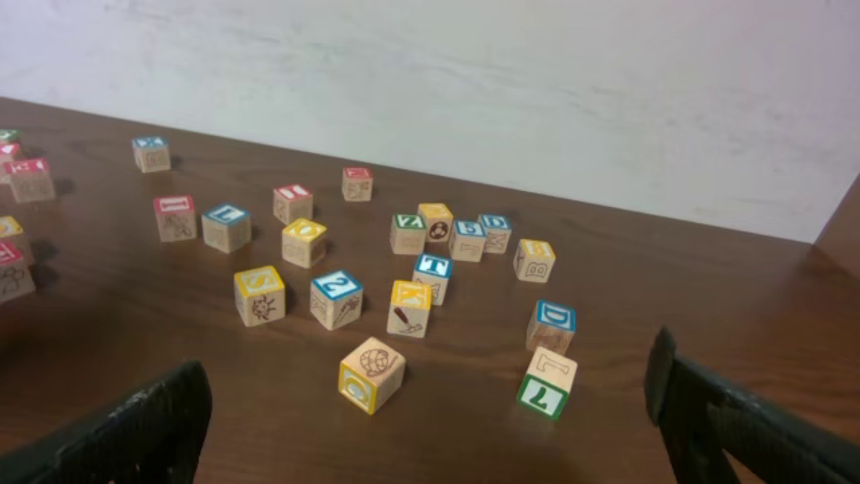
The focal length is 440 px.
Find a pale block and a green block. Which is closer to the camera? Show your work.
Pale block: pixel (336, 288), depth ~ 32.9 cm
Green block: pixel (542, 395), depth ~ 29.3 cm
Depths: 29.3 < 32.9
Closer to the camera: green block
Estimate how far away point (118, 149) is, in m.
0.527
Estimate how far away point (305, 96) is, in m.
0.577
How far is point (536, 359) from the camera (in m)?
0.300
